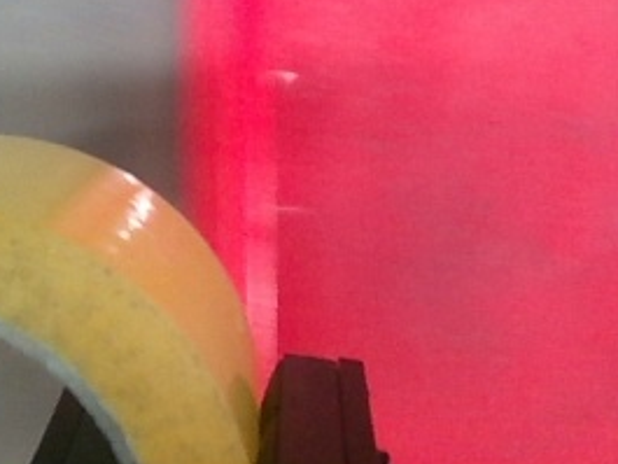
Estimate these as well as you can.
1. How far off is the point at 556,294 from the point at 29,232? I need it in cm. Reply in plain English.
Somewhere around 24.8 centimetres.
2. I'm trying to figure out how much farther back the point at 609,462 is than the point at 10,33. Any idea? I need it in cm. Reply in plain English.
7.3 centimetres, approximately.
3. How much distance separates the camera from the point at 5,199? I need it in cm. Reply in plain English.
The point at 5,199 sits about 11.8 centimetres away.
4. Is the point at 29,232 nearer the camera than the point at 556,294 is?
yes
5. Find the depth of the point at 500,432. I need it in cm. Reply in plain English.
Estimated at 34.3 centimetres.
6. How far is the point at 609,462 away from the point at 10,33? I need it in cm. Reply in plain English.
Looks like 26.5 centimetres.
